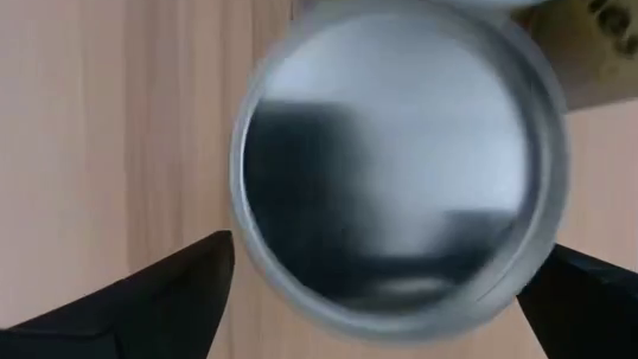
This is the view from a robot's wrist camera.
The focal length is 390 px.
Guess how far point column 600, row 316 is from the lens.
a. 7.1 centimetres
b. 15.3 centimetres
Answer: a
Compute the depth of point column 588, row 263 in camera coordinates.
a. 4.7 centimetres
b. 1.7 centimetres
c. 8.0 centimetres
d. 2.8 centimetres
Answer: c
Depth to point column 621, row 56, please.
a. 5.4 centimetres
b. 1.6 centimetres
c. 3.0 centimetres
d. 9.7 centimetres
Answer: d
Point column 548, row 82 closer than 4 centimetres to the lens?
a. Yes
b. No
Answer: b
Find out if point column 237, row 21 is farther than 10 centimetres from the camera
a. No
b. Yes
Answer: b
